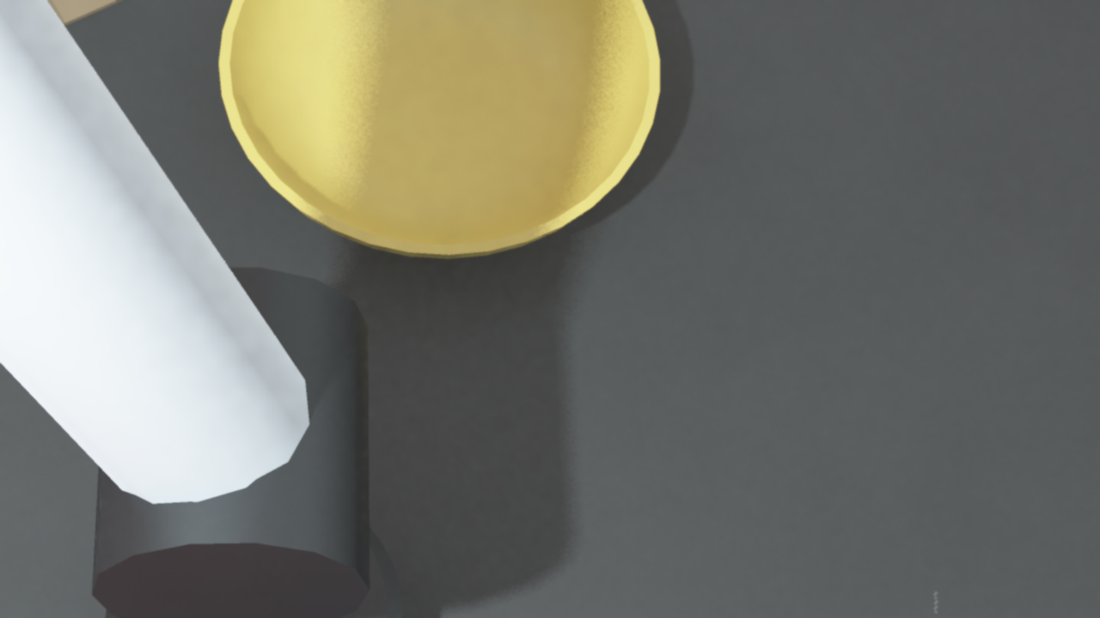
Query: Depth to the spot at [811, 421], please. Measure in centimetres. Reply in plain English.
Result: The spot at [811, 421] lies at roughly 64.3 cm from the camera.
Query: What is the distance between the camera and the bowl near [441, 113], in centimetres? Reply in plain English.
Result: The z-distance from the camera to the bowl near [441, 113] is 67.6 cm.
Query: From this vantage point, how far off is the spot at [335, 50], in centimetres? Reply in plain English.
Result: The spot at [335, 50] lies at roughly 68.2 cm from the camera.
